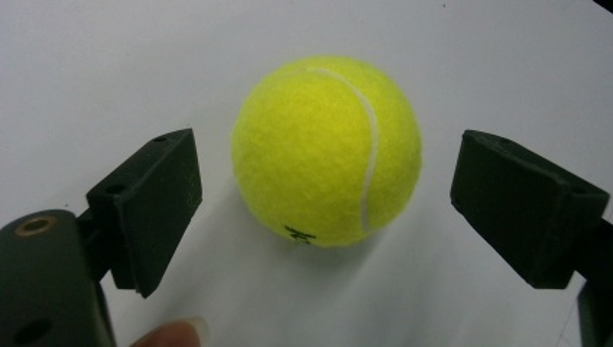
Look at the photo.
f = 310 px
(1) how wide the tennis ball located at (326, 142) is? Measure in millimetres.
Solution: 59 millimetres
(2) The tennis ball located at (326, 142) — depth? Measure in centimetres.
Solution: 8.3 centimetres
